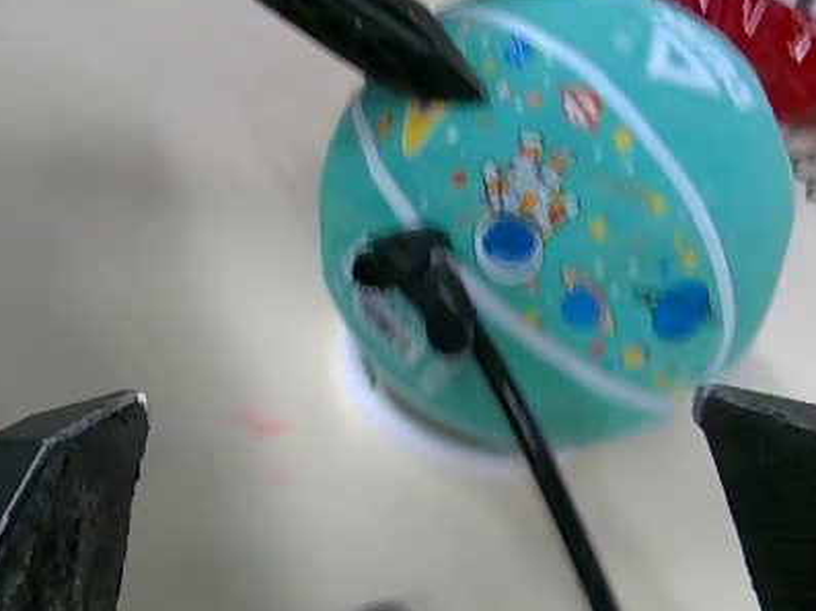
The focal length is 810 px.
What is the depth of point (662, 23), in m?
0.244
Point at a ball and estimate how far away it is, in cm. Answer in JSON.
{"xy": [613, 196], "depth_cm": 23.3}
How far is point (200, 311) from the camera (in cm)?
36.2
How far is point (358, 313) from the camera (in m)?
0.280
